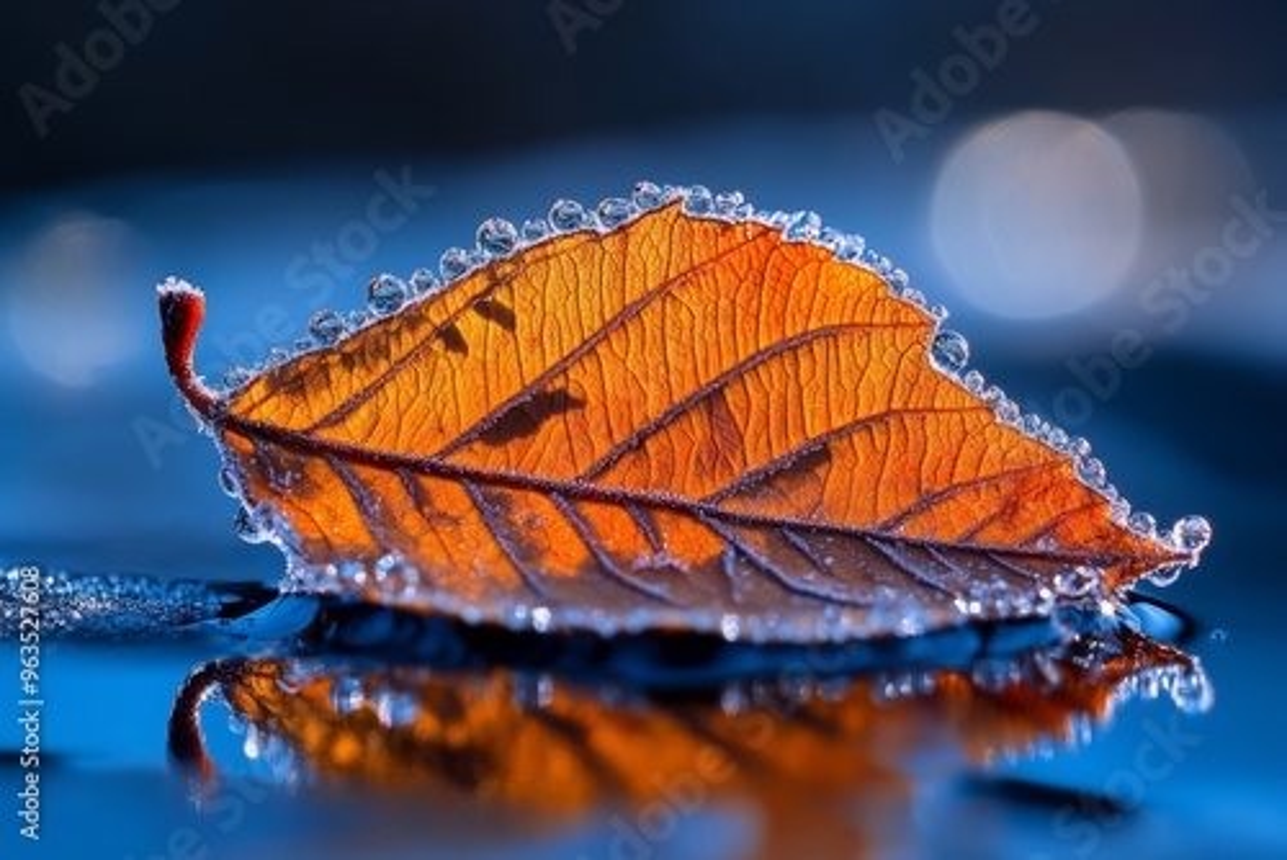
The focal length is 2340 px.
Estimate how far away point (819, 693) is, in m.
0.126
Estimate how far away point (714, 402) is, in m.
0.138
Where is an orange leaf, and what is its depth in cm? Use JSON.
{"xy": [662, 446], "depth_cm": 13.7}
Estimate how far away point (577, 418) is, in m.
0.137
